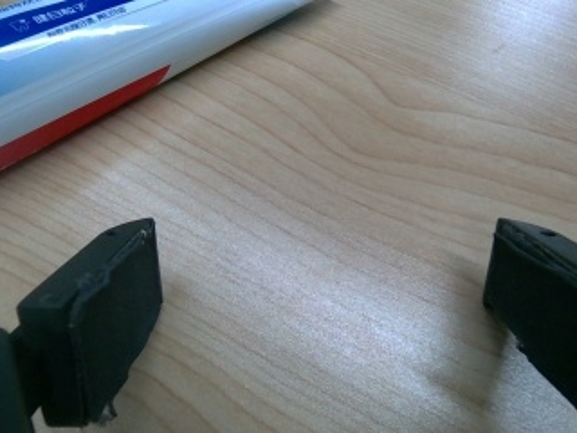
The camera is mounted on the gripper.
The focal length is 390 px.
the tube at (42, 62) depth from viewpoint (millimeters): 106
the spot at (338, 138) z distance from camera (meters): 0.13
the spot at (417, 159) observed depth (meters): 0.12
